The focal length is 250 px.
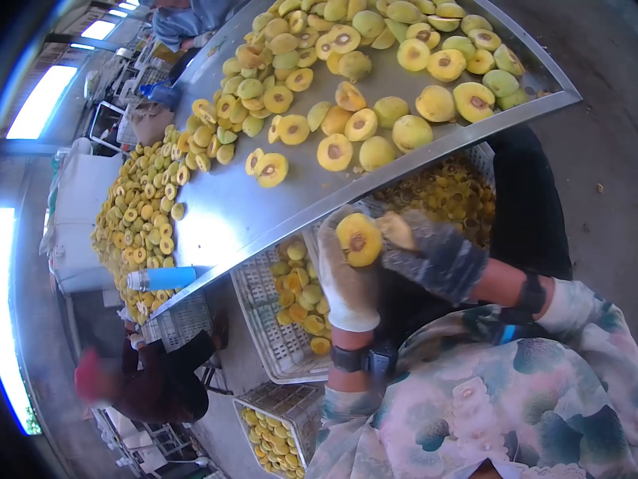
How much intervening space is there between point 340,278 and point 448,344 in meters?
0.185

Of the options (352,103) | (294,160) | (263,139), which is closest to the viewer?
(352,103)

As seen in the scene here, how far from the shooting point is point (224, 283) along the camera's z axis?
113.9 centimetres

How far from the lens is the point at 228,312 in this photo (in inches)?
45.57

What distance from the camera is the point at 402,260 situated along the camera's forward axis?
0.820ft

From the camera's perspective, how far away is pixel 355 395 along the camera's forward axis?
0.301 meters

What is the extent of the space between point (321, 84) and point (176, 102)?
0.863 m

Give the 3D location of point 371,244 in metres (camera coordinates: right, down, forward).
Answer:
(0.068, 0.006, 0.314)

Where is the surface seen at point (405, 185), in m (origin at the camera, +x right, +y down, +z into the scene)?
(0.268, -0.171, 0.722)

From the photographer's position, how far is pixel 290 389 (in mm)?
952

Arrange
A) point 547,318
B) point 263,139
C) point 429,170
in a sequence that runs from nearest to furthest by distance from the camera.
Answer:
1. point 547,318
2. point 263,139
3. point 429,170

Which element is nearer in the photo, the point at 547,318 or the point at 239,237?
the point at 547,318

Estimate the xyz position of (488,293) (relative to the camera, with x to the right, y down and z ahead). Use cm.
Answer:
(17.3, 5.6, 20.4)

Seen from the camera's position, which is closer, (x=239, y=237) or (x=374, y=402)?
(x=374, y=402)

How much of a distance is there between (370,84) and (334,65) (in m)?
0.083

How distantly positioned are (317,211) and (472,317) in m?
0.295

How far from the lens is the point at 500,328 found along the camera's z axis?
21.6cm

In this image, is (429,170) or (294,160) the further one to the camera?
(429,170)

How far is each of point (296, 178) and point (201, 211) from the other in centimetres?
39.1

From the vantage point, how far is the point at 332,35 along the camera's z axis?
1.175 feet

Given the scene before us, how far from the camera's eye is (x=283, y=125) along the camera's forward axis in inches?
18.04

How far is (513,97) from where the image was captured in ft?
0.792

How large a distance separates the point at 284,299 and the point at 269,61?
728mm
